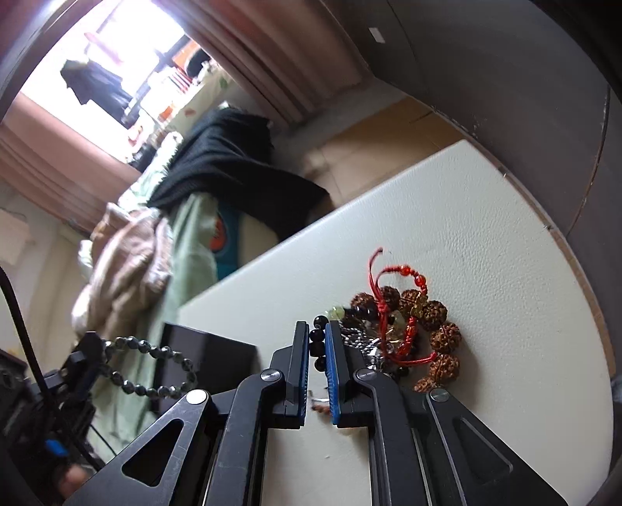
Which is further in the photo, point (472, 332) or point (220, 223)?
point (220, 223)

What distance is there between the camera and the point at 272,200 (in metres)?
0.751

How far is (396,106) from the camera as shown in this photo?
91.0 centimetres

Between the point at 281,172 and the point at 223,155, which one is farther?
the point at 281,172

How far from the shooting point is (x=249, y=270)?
10.70 inches

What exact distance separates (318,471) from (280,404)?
0.131 m

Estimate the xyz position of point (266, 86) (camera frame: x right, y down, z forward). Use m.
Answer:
(-0.263, -1.001, 1.026)

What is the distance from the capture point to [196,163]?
1.961 feet

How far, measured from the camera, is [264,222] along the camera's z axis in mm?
766

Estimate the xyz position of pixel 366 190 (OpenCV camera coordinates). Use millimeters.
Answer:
(187, -276, 812)

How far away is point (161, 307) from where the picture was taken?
1.276 ft

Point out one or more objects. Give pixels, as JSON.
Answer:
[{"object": "dark faceted bead bracelet", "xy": [155, 369]}]

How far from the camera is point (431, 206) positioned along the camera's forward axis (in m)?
0.171

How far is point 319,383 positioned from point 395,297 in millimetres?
88

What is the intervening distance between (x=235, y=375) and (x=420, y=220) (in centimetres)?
21.2

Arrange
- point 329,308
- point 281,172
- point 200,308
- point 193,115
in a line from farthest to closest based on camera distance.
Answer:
point 193,115, point 281,172, point 200,308, point 329,308

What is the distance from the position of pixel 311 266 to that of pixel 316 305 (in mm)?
39

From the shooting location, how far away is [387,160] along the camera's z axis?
2.669ft
